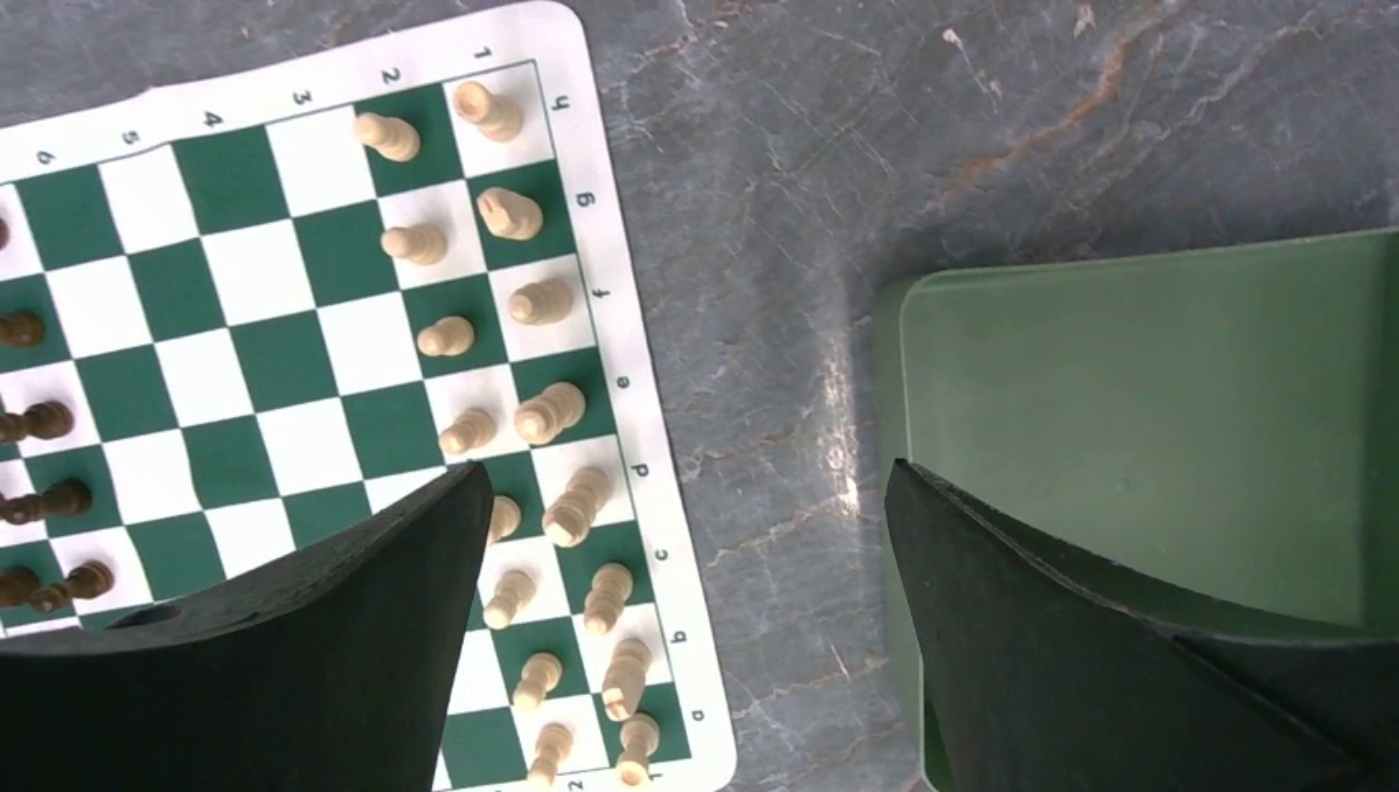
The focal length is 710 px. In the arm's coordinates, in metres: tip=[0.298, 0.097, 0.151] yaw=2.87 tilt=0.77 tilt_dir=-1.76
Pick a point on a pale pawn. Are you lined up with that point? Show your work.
Pale pawn: pixel (386, 132)
Spot straight below the gripper: (715, 399)
Gap right in the image ~ -0.121 m
Gap up in the image ~ 0.101 m
Image right, in the arm's axes = (cos(yaw), sin(yaw)) = (cos(2.87), sin(2.87)) = (-0.963, 0.268)
Image up, in the arm's axes = (-sin(yaw), cos(yaw)) = (-0.268, -0.963)
Move = gap right * image right + gap up * image up = -0.121 * (-0.963, 0.268) + 0.101 * (-0.268, -0.963) = (0.089, -0.130) m
New position = tip + move = (0.298, 0.097) + (0.089, -0.130) = (0.387, -0.033) m
Length of the move = sqrt(0.089**2 + (-0.130)**2) = 0.158 m
Lined up (within 0.02 m)? 0.158 >= 0.02, so no
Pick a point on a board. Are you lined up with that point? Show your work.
Board: pixel (202, 202)
Spot straight below the gripper: (715, 399)
Gap right in the image ~ -0.207 m
Gap up in the image ~ 0.080 m
Image right, in the arm's axes = (cos(yaw), sin(yaw)) = (cos(2.87), sin(2.87)) = (-0.963, 0.268)
Image up, in the arm's axes = (-sin(yaw), cos(yaw)) = (-0.268, -0.963)
Move = gap right * image right + gap up * image up = -0.207 * (-0.963, 0.268) + 0.080 * (-0.268, -0.963) = (0.178, -0.133) m
New position = tip + move = (0.298, 0.097) + (0.178, -0.133) = (0.476, -0.036) m
Length of the move = sqrt(0.178**2 + (-0.133)**2) = 0.222 m
Lined up (within 0.02 m)? 0.222 >= 0.02, so no
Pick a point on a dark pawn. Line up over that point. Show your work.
Dark pawn: pixel (65, 499)
Spot straight below the gripper: (715, 399)
Gap right in the image ~ -0.278 m
Gap up in the image ~ -0.042 m
Image right, in the arm's axes = (cos(yaw), sin(yaw)) = (cos(2.87), sin(2.87)) = (-0.963, 0.268)
Image up, in the arm's axes = (-sin(yaw), cos(yaw)) = (-0.268, -0.963)
Move = gap right * image right + gap up * image up = -0.278 * (-0.963, 0.268) + (-0.042) * (-0.268, -0.963) = (0.279, -0.034) m
New position = tip + move = (0.298, 0.097) + (0.279, -0.034) = (0.577, 0.063) m
Length of the move = sqrt(0.279**2 + (-0.034)**2) = 0.281 m
Lined up to begin with (within 0.02 m)? 0.281 >= 0.02, so no
